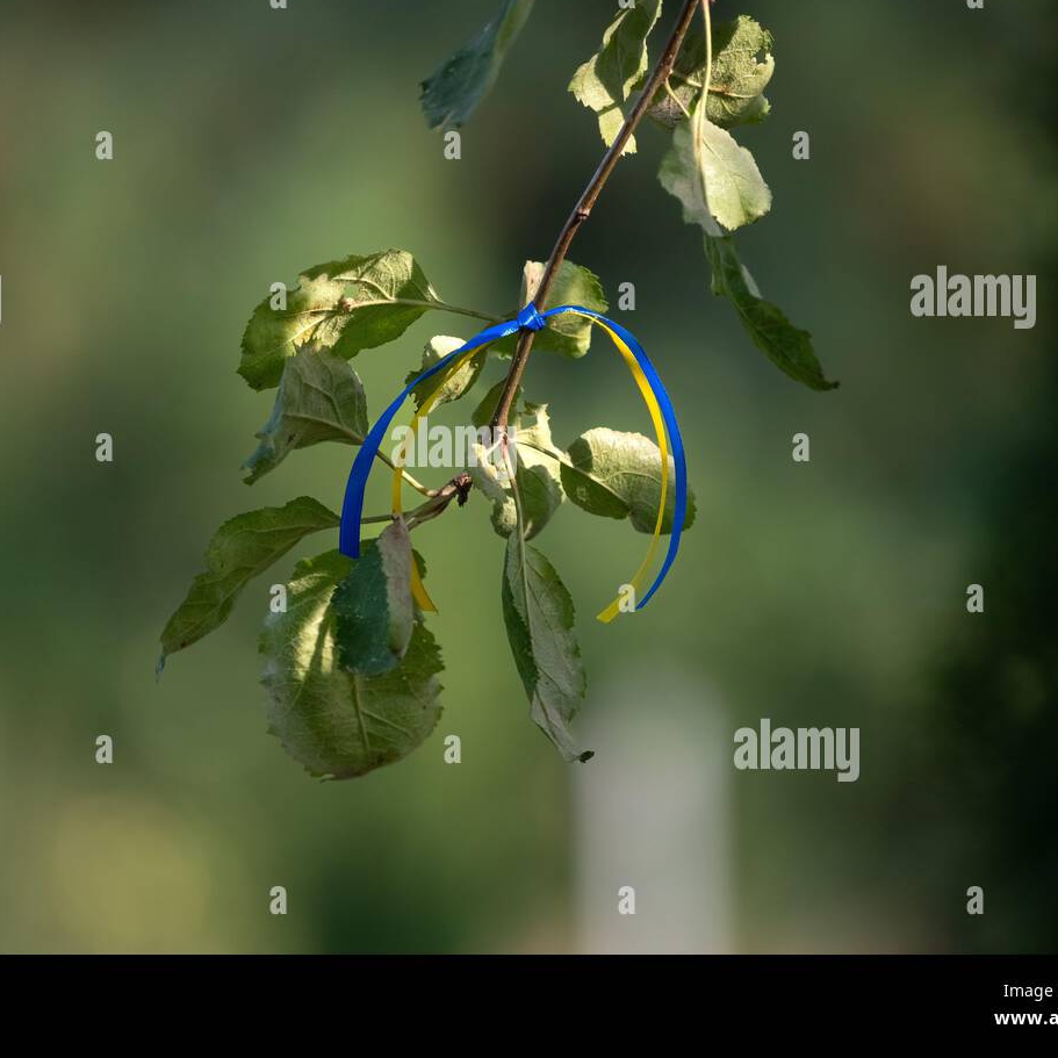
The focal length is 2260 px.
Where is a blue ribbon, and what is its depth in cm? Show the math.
Pixel: (488, 339)
Endpoints: (354, 454), (671, 411)
Apparent size = √((671 - 354)² + (454 - 411)²) = 320 px
Real size ≈ 9.6 cm
Distance = focal length · real size / apparent size = 2260 · 9.6 / 320 = 67.8 cm
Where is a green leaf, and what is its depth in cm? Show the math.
Pixel: (544, 642)
Endpoints: (513, 534), (570, 757)
Apparent size = √((570 - 513)² + (757 - 534)²) = 230 px
Real size ≈ 7.1 cm
Distance = focal length · real size / apparent size = 2260 · 7.1 / 230 = 69.8 cm
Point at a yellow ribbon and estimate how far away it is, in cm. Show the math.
Pixel: (663, 469)
Endpoints: (391, 496), (669, 451)
Apparent size = √((669 - 391)² + (496 - 451)²) = 282 px
Real size ≈ 8.6 cm
Distance = focal length · real size / apparent size = 2260 · 8.6 / 282 = 68.9 cm
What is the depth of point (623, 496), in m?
0.740
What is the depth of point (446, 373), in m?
0.723
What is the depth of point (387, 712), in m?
0.694
